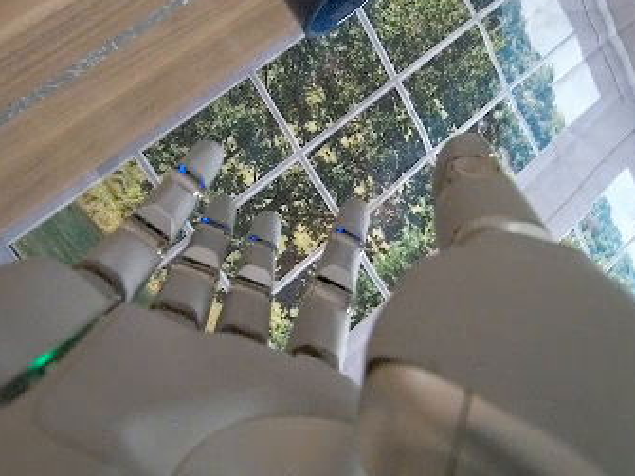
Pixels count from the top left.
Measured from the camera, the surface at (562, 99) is 0.848 metres away.
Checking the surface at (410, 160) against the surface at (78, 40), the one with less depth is the surface at (78, 40).
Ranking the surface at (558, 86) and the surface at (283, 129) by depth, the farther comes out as the surface at (558, 86).
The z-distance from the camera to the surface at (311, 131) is 0.652 metres.
